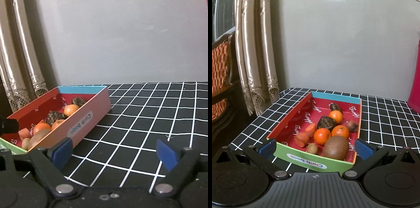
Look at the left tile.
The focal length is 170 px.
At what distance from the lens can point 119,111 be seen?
381 millimetres

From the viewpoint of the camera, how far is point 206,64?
0.415 m

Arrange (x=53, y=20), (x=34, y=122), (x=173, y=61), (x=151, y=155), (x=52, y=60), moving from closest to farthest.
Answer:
(x=151, y=155), (x=34, y=122), (x=173, y=61), (x=53, y=20), (x=52, y=60)

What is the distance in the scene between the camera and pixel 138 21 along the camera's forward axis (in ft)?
1.529

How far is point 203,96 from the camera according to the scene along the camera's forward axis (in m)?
0.347

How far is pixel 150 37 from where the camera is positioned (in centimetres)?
47.0

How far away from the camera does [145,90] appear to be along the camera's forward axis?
459 mm

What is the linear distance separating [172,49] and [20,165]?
489 millimetres

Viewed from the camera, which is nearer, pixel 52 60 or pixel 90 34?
pixel 90 34

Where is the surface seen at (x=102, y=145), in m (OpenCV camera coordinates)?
(-0.004, 0.071, 0.283)

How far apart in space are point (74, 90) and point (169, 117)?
24.7 centimetres

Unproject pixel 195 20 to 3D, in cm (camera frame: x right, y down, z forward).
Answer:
(25.3, -23.5, 38.0)

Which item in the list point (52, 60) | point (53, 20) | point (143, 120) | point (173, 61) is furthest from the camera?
point (52, 60)

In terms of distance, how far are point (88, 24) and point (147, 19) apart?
216 millimetres

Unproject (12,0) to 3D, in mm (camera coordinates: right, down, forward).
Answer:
(-410, -444, 552)

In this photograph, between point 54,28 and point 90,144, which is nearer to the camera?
point 90,144

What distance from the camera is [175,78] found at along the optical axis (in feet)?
1.591

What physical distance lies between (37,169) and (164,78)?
49.7 cm

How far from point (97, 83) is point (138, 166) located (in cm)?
46.1

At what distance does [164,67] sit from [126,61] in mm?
129

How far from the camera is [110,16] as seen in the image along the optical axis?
0.501 meters

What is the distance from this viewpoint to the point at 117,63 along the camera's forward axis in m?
0.567

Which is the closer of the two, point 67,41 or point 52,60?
point 67,41
